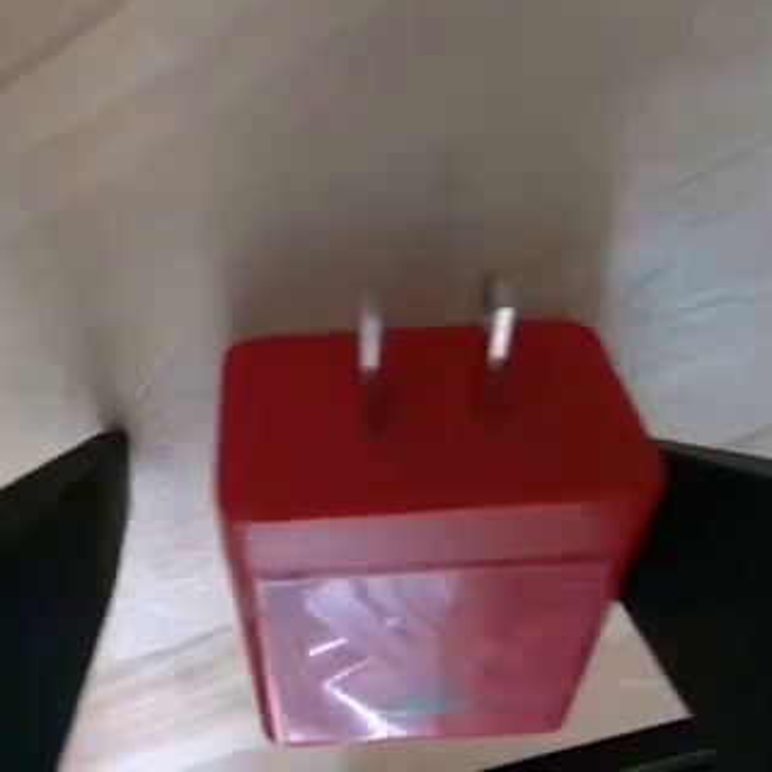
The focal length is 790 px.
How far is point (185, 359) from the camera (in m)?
0.100
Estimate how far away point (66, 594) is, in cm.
8.4
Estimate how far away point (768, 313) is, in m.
0.098
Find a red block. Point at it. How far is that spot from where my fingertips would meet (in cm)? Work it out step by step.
Where the fingertips would meet: pixel (364, 466), depth ~ 10.9 cm
Red block: pixel (431, 519), depth ~ 7.5 cm
Ahead = object depth - fingertip depth = 7.5 - 10.9 = -3.4 cm
Right of the fingertips ~ 0.3 cm
Down from the fingertips ~ -0.1 cm
Total distance = sqrt(ahead**2 + right**2 + down**2) = sqrt((-3.4)**2 + 0.3**2 + (-0.1)**2) = 3.4 cm
